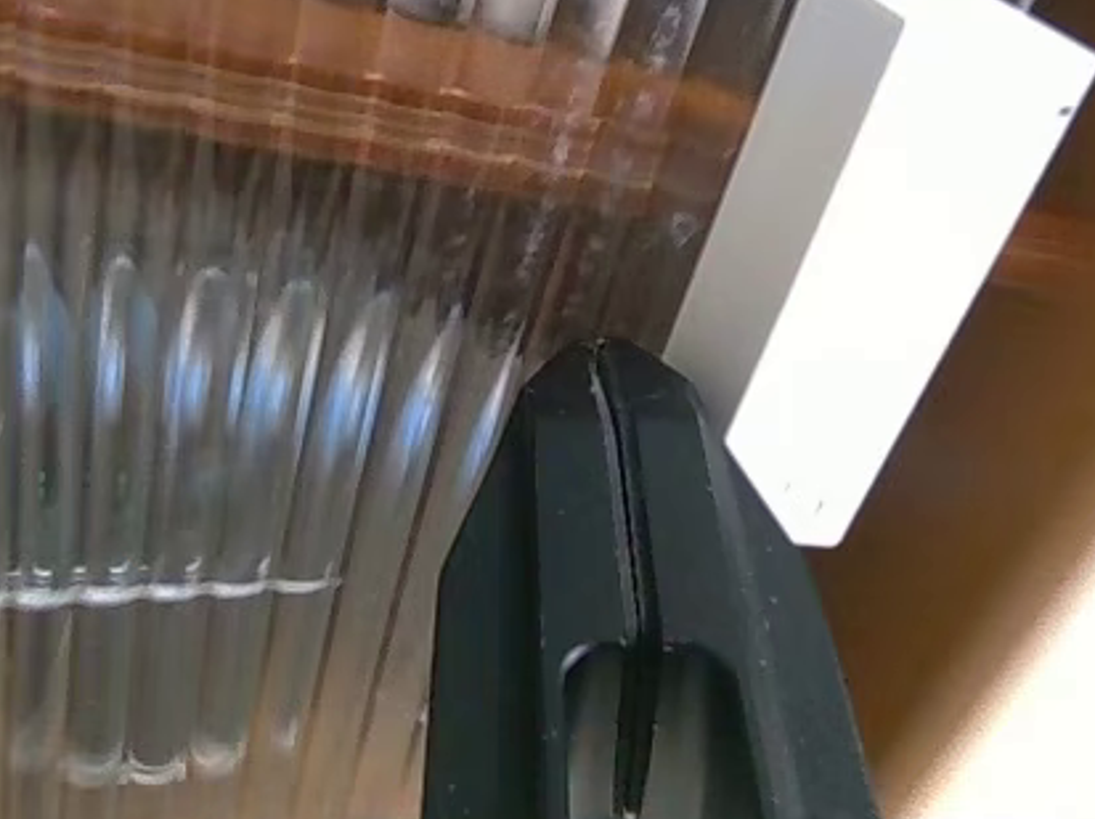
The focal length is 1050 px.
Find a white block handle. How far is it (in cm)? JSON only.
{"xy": [884, 239], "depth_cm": 8.4}
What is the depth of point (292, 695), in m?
0.142
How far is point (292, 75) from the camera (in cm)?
9.6
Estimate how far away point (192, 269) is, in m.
0.105
